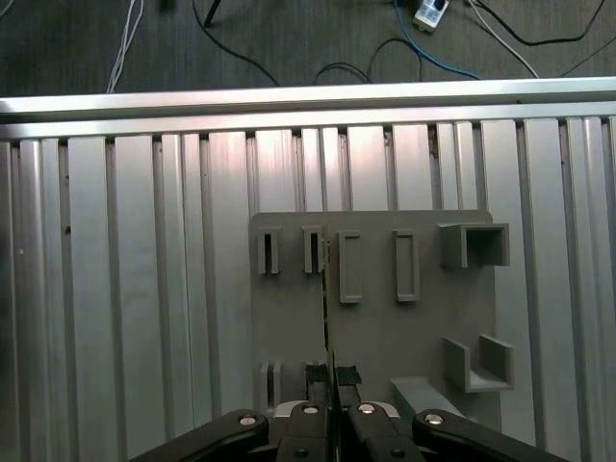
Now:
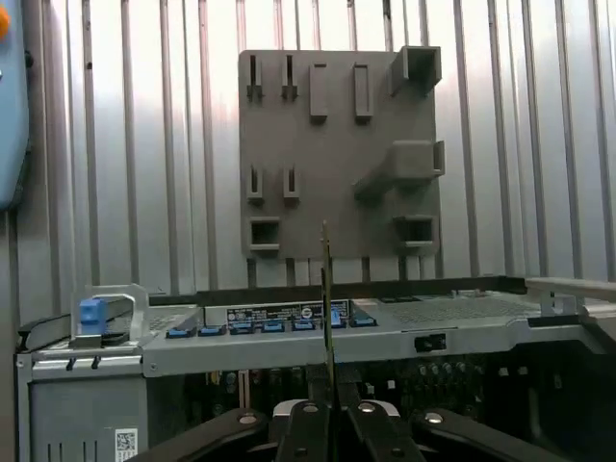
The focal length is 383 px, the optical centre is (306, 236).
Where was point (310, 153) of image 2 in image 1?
[339, 340]
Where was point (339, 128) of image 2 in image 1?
[375, 310]
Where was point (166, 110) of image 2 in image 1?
[162, 286]
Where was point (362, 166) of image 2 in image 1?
[404, 356]
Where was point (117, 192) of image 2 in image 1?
[101, 389]
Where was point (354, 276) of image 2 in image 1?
out of view
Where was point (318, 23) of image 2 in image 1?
[348, 169]
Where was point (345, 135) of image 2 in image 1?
[383, 316]
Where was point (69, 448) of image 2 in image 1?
out of view
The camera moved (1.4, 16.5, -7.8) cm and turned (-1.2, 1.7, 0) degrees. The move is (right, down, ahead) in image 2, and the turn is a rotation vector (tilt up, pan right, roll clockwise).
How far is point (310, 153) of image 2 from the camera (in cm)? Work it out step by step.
Match in image 1: (339, 340)
Lens distortion: small
Corrected for the turn = (339, 340) rotated by (1.2, -1.7, 0) degrees = (327, 331)
Shift in y = 331 - 153 = 178 px
Pixels from centre = 331 - 236 = 95 px
Depth = (focal length * move down - pixels from centre * move ahead) / shift = (383 * 16.5 - 95 * (-7.8)) / 178 = (6319.5 - (-741)) / 178 = 7060.5 / 178 = 39.7 cm
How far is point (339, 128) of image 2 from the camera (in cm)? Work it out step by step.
Match in image 1: (375, 310)
Lens distortion: small
Corrected for the turn = (375, 310) rotated by (1.2, -1.7, 0) degrees = (363, 301)
Shift in y = 301 - 128 = 173 px
Pixels from centre = 301 - 236 = 65 px
Depth = (focal length * move down - pixels from centre * move ahead) / shift = (383 * 16.5 - 65 * (-7.8)) / 173 = (6319.5 - (-507)) / 173 = 6826.5 / 173 = 39.5 cm
